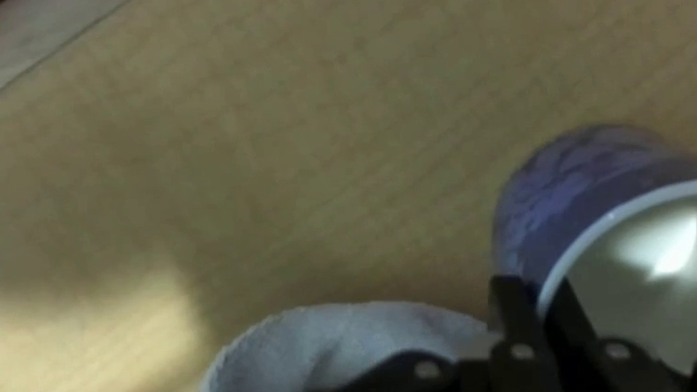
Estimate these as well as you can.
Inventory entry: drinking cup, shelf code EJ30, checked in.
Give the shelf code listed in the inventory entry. Shelf code EJ30
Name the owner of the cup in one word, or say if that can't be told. Unknown
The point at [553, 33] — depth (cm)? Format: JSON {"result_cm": 22.0}
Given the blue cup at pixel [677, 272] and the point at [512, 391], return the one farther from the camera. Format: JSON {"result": "blue cup at pixel [677, 272]"}
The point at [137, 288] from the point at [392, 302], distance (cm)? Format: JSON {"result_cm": 9.8}
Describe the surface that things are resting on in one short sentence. It is a light brown surface with a wood-grain look.
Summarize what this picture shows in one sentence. A blurry view looks down past black gripper parts at a purplish-blue cup with a white rim and a pale, cloth-like object on a wood-grain surface.
